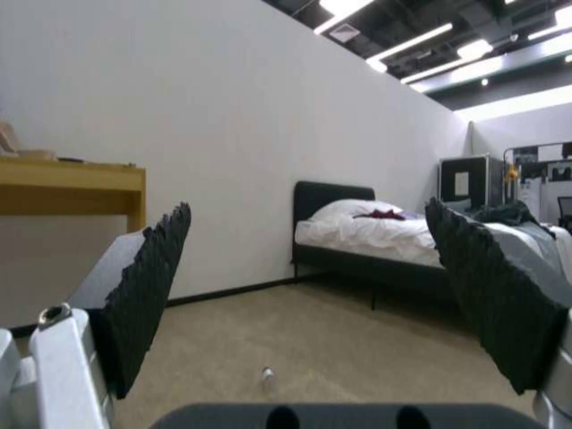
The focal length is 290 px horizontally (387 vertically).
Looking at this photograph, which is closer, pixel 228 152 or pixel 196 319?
pixel 196 319

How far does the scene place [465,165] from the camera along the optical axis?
4868mm

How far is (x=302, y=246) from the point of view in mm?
3035

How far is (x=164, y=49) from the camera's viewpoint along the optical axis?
7.397 feet

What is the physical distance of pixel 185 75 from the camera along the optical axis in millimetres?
2357

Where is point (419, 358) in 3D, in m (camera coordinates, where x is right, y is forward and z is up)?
(0.741, 1.614, -0.607)

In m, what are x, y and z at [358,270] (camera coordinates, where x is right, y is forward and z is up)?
(0.619, 2.520, -0.367)

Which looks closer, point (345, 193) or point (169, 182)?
point (169, 182)

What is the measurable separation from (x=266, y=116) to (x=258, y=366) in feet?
6.198

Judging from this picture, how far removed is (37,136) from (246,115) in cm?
153.2

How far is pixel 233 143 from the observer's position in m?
2.648

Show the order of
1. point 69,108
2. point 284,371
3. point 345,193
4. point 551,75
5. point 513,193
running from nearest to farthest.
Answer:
1. point 284,371
2. point 69,108
3. point 345,193
4. point 513,193
5. point 551,75

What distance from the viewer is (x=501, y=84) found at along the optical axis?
22.126ft

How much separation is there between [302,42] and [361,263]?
1904mm

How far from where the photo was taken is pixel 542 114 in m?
5.177

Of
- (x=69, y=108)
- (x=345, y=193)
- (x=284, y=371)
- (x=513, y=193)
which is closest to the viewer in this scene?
(x=284, y=371)

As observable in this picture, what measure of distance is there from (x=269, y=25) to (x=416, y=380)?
8.581ft

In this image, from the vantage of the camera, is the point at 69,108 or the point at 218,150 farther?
the point at 218,150

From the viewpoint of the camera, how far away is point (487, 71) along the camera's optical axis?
6.927m

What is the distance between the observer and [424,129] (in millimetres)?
4870

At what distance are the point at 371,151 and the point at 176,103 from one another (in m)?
2.619

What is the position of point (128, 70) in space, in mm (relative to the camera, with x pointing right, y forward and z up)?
(-1148, 2095, 786)

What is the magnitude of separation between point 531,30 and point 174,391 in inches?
330.70
